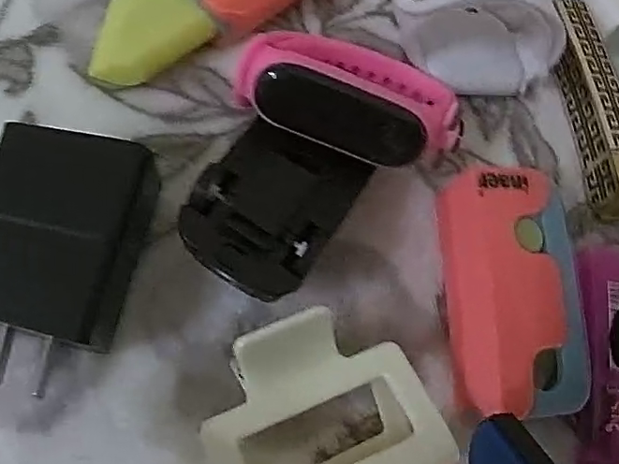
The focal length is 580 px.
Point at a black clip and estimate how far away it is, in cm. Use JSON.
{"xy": [265, 208], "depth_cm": 13.5}
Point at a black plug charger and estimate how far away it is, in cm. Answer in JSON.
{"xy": [67, 199], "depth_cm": 13.7}
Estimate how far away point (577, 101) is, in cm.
17.1
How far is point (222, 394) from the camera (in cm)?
15.0
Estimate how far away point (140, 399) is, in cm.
14.9
